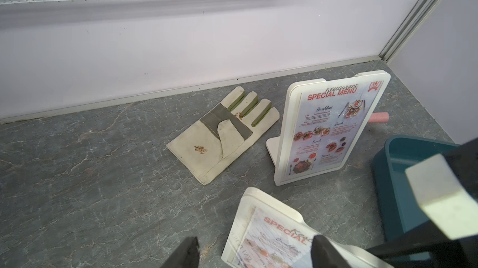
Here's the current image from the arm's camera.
Prompt: Forward gap along the approach axis between gripper tips and the glove @ (218, 138), in centimetres? Round it.
Response: 33 cm

Prompt: Forward gap along the approach axis between gripper tips and the red SPECIAL MENU sheet @ (332, 110), in centimetres? Round it.
Response: 22 cm

Prompt: Need the left-right offset of the red SPECIAL MENU sheet @ (332, 110) wrt the fingertips. [centimetres] Round it.
Response: 13 cm right

Prompt: Would a move to the left bring the gripper in line with the glove @ (218, 138)? (yes/no)
Response: yes

